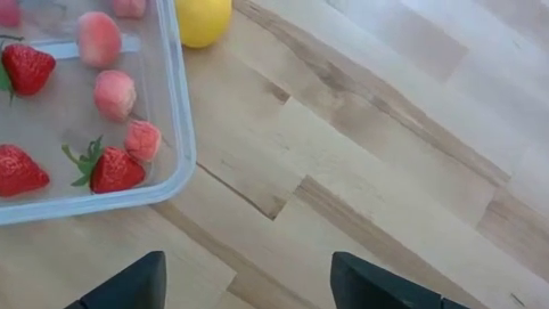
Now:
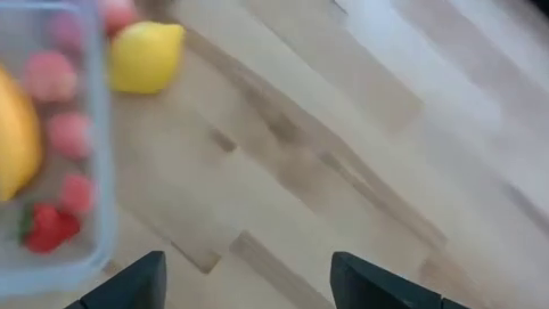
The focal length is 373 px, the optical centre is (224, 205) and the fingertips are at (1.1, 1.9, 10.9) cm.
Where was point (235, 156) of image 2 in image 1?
[289, 105]
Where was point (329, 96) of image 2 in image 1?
[373, 46]
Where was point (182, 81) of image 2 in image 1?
[231, 38]
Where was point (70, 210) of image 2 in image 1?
[136, 153]
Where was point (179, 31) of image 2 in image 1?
out of view
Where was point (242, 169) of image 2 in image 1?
[297, 116]
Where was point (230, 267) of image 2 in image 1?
[295, 212]
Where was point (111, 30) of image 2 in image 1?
out of view
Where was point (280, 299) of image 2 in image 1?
[348, 241]
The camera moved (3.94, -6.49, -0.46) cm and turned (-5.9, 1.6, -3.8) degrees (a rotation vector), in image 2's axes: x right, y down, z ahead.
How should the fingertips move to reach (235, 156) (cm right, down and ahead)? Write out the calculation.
Same point in image 1: (289, 105)
Lens distortion: small
Without the rotation = (289, 105) rotated by (5.9, -1.6, 3.8) degrees = (288, 68)
Parallax in y = 68 - 156 = -88 px
Pixels from centre = 68 - 205 = -137 px
Depth = (focal length * move down - pixels from centre * move ahead) / parallax = (373 * (-6.49) - (-137) * (-0.46)) / (-88) = (-2420.77 - 63.02) / (-88) = -2483.79 / (-88) = 28.2 cm
Right of the camera = (x - centre x) * depth / focal length = (235 - 224) * 28.2 / 373 = 0.8 cm
Down from the camera = (y - centre y) * depth / focal length = (156 - 205) * 28.2 / 373 = -3.7 cm
Offset = (right, down, depth) - fingertips = (0.8, -3.7, 28.2) - (1.1, 1.9, 10.9) = (-0.3, -5.6, 17.3) cm
Would closing now pinch that exact spot? no
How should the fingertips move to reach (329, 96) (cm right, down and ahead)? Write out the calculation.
Same point in image 1: (373, 46)
Lens distortion: small
Without the rotation = (373, 46) rotated by (5.9, -1.6, 3.8) degrees = (380, 11)
Parallax in y = 11 - 96 = -85 px
Pixels from centre = 11 - 205 = -194 px
Depth = (focal length * move down - pixels from centre * move ahead) / parallax = (373 * (-6.49) - (-194) * (-0.46)) / (-85) = (-2420.77 - 89.24) / (-85) = -2510.01 / (-85) = 29.5 cm
Right of the camera = (x - centre x) * depth / focal length = (329 - 224) * 29.5 / 373 = 8.3 cm
Down from the camera = (y - centre y) * depth / focal length = (96 - 205) * 29.5 / 373 = -8.6 cm
Offset = (right, down, depth) - fingertips = (8.3, -8.6, 29.5) - (1.1, 1.9, 10.9) = (7.2, -10.5, 18.6) cm
Would closing now pinch that exact spot? no
